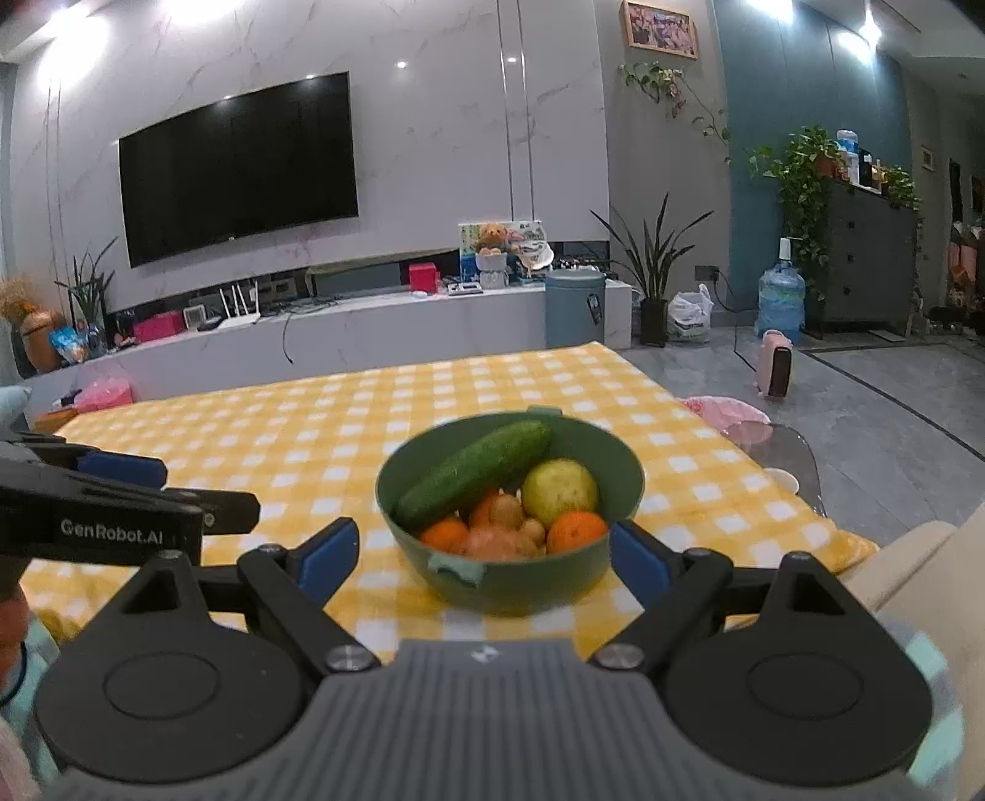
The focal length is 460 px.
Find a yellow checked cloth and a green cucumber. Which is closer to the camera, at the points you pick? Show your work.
Yellow checked cloth: pixel (309, 443), depth ~ 56.6 cm
Green cucumber: pixel (508, 451), depth ~ 37.0 cm
Comparison: 37.0 < 56.6
Closer: green cucumber
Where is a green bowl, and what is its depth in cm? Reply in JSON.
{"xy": [494, 588], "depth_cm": 26.1}
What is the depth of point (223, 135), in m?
1.572
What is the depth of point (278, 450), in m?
0.553
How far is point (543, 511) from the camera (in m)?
0.351
